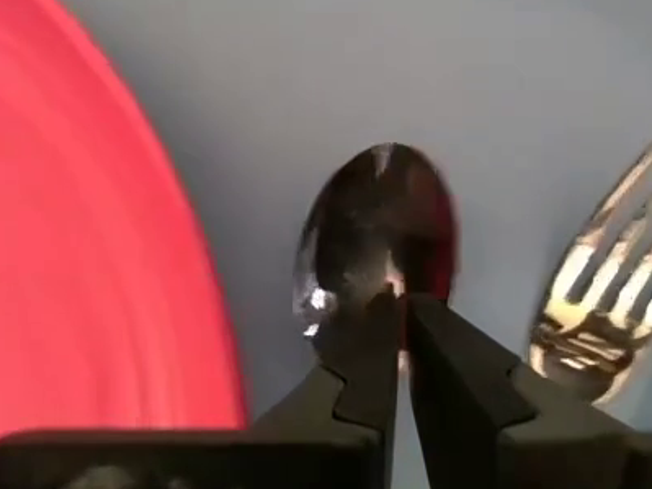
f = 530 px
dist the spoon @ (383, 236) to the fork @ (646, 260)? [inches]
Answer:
Approximately 2.2 inches
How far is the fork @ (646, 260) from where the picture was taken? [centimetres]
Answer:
Approximately 10.7 centimetres
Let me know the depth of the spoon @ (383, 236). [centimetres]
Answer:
Approximately 10.8 centimetres
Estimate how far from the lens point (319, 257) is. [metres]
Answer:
Approximately 0.111 metres
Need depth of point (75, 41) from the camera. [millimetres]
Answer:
Approximately 94 millimetres
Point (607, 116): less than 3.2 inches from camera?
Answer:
No
